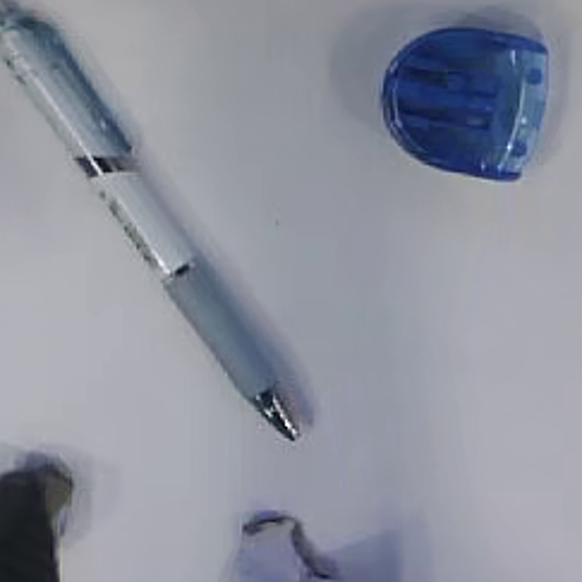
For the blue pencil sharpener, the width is four centimetres.
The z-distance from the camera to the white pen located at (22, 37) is thirty-one centimetres.
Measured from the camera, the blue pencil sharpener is twenty-nine centimetres away.
